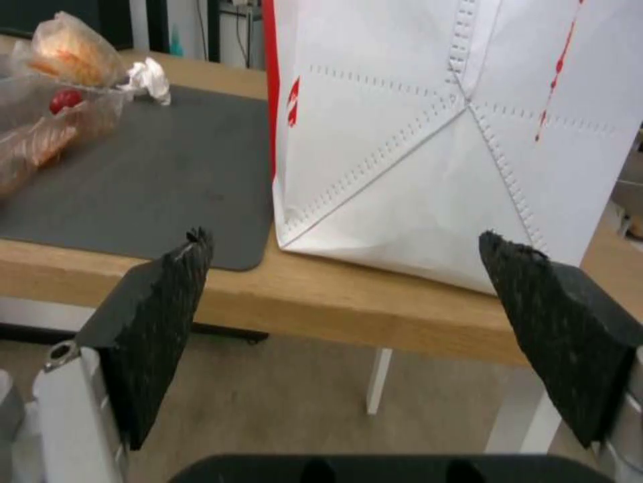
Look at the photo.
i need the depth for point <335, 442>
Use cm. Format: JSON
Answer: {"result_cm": 105.7}
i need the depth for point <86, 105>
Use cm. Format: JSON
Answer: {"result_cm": 30.3}
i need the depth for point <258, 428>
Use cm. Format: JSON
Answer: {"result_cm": 104.7}
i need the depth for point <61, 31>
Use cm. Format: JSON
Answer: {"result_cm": 43.8}
